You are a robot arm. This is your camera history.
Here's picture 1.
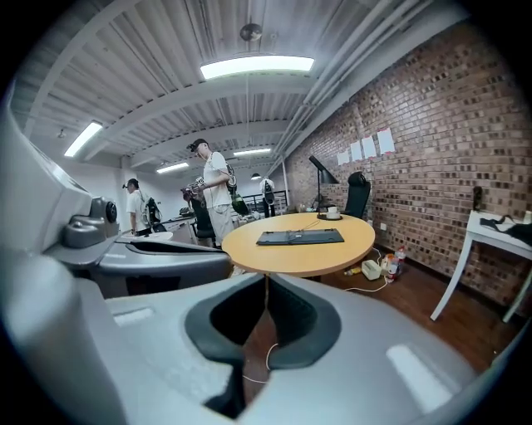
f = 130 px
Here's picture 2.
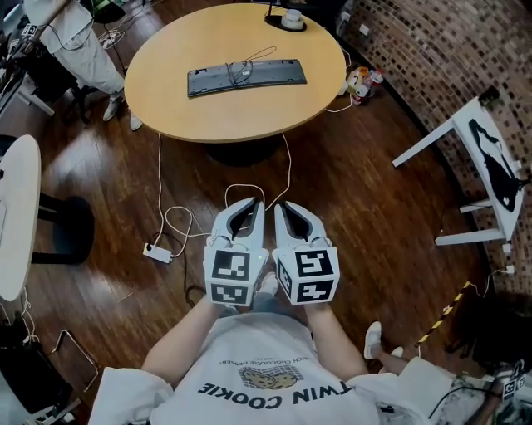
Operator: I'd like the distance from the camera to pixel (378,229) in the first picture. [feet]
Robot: 4.9 ft.
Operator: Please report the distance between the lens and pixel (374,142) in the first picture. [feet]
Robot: 4.1 ft.
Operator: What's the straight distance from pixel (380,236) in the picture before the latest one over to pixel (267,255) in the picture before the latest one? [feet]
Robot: 6.2 ft.
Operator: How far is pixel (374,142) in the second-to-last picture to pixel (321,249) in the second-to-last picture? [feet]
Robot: 5.9 ft.
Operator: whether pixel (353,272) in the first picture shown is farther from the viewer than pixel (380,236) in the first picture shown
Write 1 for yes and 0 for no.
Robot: 0
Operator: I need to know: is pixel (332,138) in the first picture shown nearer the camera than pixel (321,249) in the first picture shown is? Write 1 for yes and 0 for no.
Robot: 0
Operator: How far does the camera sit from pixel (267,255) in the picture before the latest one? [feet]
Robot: 1.7 ft.
